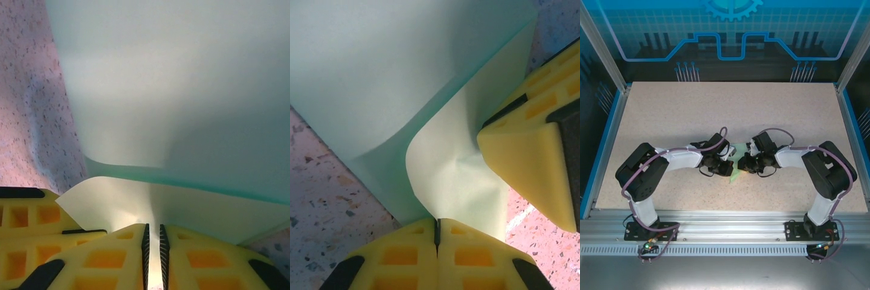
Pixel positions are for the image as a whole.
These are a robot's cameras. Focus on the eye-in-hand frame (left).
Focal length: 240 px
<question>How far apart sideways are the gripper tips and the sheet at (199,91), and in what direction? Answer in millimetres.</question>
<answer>right: 12 mm</answer>
